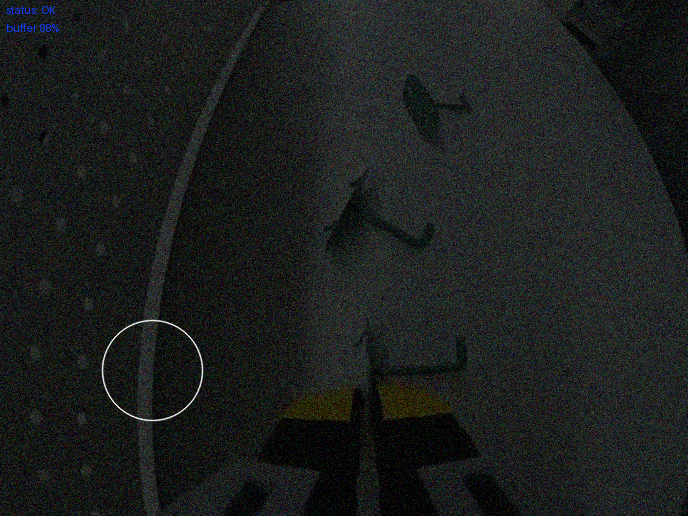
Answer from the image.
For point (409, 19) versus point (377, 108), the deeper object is point (409, 19).
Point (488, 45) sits 0.20 meters from the camera.
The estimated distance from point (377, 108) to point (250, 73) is 0.12 meters.
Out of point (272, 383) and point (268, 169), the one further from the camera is point (268, 169).
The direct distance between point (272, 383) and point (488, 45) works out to 0.29 meters.
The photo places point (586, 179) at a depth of 0.14 meters.
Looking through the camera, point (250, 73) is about 0.21 meters away.
